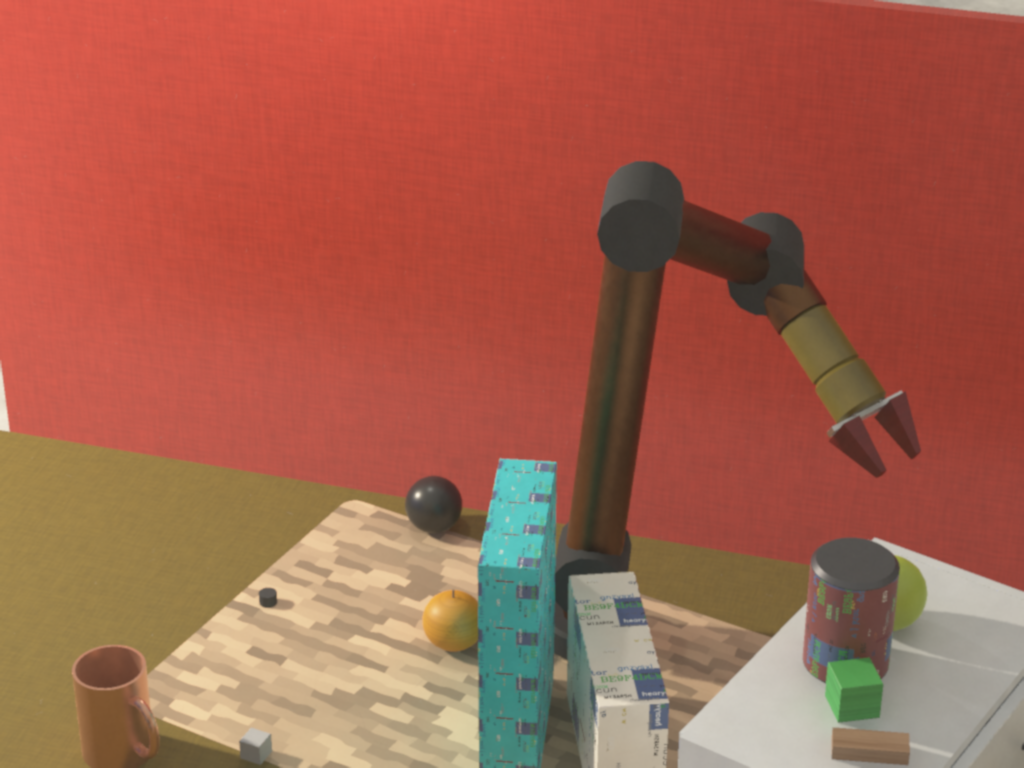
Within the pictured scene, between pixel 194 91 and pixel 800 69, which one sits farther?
pixel 194 91

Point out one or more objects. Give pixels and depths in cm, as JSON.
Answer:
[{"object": "ball", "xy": [433, 504], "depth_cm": 260.5}, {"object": "cube", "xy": [255, 746], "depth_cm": 228.5}]

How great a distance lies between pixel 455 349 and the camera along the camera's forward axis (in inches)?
111.19

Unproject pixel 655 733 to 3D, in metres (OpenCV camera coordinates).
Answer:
(0.136, 0.331, 2.160)

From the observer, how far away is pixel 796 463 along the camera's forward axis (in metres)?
2.766

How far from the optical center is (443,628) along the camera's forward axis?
7.940 ft

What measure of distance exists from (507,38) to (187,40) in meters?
0.399

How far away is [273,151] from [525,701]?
2.830 ft

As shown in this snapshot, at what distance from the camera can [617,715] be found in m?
2.144

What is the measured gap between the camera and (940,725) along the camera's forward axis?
1.895 metres

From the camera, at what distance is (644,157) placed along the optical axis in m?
2.619

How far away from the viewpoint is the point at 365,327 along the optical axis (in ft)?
9.338

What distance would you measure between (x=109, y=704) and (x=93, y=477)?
21.88 inches

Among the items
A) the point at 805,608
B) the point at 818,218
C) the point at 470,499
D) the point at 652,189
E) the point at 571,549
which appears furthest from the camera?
the point at 470,499

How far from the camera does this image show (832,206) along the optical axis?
258.2 centimetres

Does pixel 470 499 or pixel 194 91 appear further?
pixel 470 499

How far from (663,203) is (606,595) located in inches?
15.96

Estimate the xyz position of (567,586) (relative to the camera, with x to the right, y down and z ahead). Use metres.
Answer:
(0.058, 0.212, 2.394)
